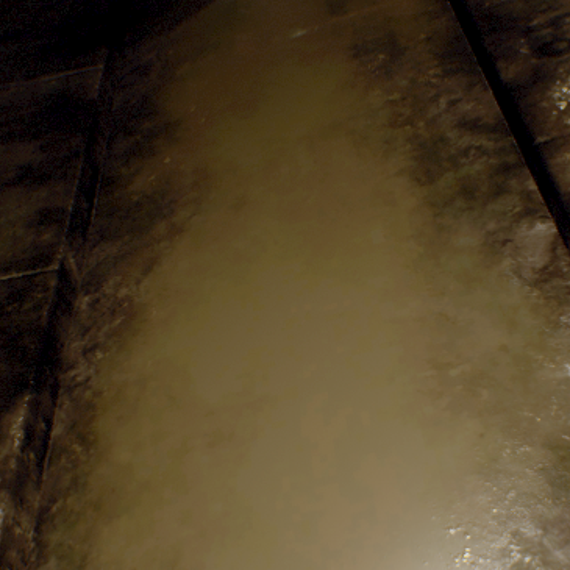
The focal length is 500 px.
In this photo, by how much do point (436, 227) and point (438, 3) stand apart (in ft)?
4.26

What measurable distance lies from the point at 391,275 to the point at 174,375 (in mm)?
751

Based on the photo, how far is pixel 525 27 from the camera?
5.99 ft

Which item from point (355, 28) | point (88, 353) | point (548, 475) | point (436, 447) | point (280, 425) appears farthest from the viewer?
point (355, 28)

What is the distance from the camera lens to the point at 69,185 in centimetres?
213

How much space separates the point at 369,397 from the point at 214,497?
0.50 m

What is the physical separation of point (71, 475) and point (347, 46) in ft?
6.73

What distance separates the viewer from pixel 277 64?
2412mm

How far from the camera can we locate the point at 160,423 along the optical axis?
1506 mm

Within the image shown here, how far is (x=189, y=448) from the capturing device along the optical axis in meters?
1.43

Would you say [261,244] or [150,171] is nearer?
[261,244]

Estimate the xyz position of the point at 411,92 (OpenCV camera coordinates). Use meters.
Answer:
(0.51, -0.76, 2.02)

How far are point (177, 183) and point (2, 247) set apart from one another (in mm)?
691

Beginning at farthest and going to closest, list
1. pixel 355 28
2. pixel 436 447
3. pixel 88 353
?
pixel 355 28
pixel 88 353
pixel 436 447

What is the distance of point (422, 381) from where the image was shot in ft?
4.34

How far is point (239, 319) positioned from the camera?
164 centimetres

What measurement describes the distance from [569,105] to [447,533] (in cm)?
134

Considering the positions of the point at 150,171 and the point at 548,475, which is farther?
the point at 150,171

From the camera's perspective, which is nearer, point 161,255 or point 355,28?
point 161,255

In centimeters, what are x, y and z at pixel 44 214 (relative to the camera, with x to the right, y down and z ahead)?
(-92, -26, 205)

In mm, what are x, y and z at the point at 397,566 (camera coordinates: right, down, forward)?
(262, 652, 1087)

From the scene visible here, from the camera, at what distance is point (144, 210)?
210cm

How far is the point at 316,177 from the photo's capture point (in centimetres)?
191
